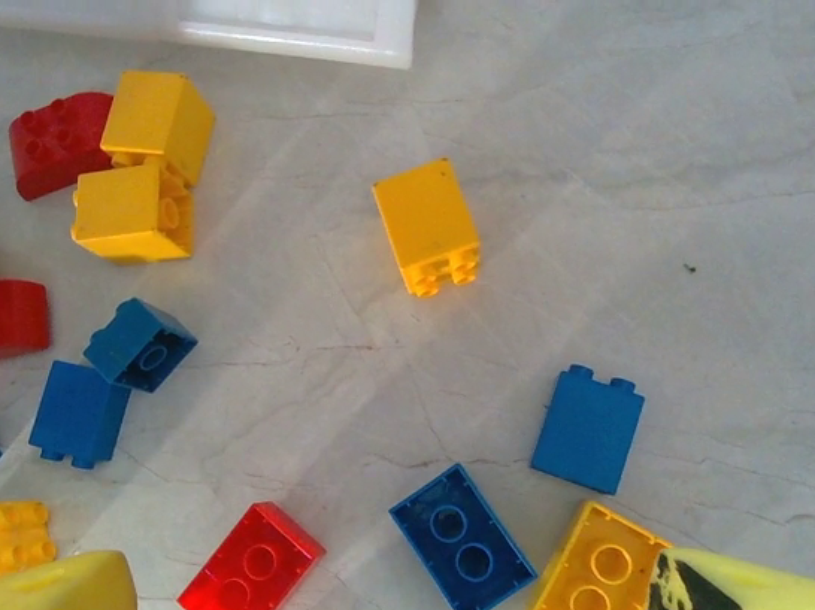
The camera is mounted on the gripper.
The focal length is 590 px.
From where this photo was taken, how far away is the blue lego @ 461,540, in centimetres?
Approximately 21.2 centimetres.
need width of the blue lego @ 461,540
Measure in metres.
It measures about 0.031 metres.
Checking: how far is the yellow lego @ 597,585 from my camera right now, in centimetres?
It's roughly 20.2 centimetres from the lens.
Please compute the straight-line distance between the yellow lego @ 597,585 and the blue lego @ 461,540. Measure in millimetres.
Around 49 millimetres.
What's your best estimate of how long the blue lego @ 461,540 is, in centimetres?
Roughly 4.8 centimetres.
